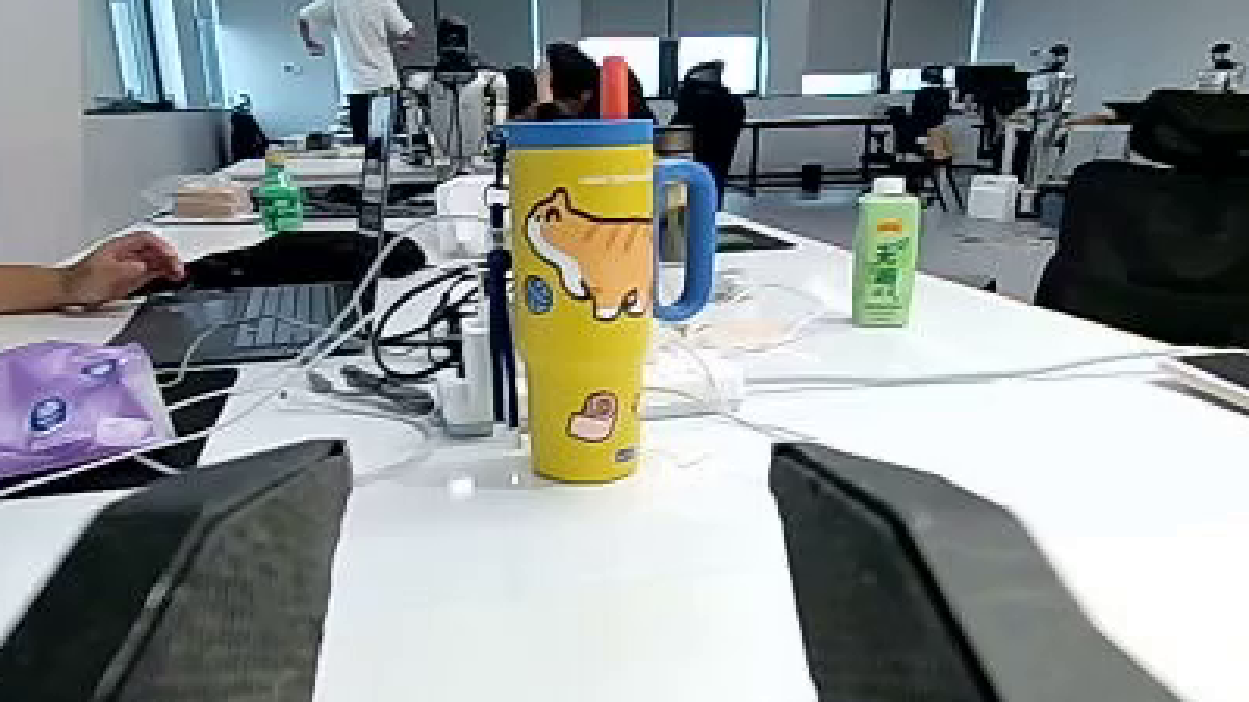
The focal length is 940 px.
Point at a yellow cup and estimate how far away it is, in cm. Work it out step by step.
Position in the image: (585, 182)
Opposite edges: (608, 121), (621, 474)
Apparent size = √((621 - 608)² + (474 - 121)²) = 353 px
Real size ≈ 20.3 cm
Distance from the camera = focal length · real size / apparent size = 940 · 20.3 / 353 = 54.1 cm
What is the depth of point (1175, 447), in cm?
59.4
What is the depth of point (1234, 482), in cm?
53.6
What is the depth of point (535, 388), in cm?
56.1
